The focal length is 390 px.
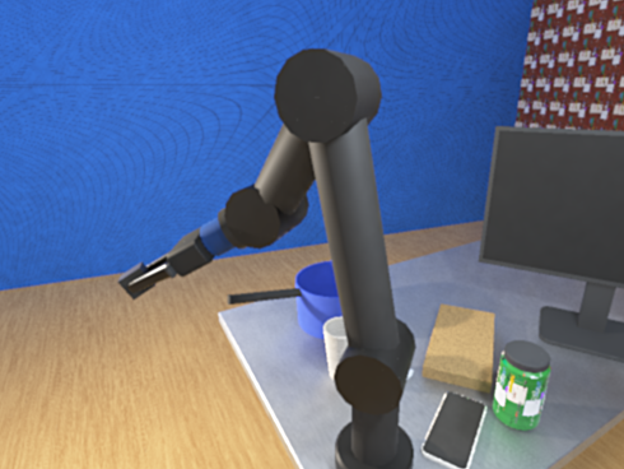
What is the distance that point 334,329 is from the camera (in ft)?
2.64

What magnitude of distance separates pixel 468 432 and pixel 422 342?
0.861 ft

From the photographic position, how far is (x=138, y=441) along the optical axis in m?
1.77

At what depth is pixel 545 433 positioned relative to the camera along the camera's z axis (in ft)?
2.10

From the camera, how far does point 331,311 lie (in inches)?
35.00

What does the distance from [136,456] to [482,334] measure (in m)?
1.55

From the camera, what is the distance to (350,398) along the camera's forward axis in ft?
1.72

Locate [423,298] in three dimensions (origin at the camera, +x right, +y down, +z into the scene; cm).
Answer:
(31.5, 18.2, 107.3)

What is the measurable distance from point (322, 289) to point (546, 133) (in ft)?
2.19

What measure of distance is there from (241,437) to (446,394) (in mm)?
1302

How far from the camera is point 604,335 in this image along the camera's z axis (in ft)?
2.83

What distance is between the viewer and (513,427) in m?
0.65

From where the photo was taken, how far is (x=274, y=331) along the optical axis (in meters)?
0.96

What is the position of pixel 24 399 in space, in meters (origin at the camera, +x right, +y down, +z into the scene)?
(-1.403, 0.813, 2.053)
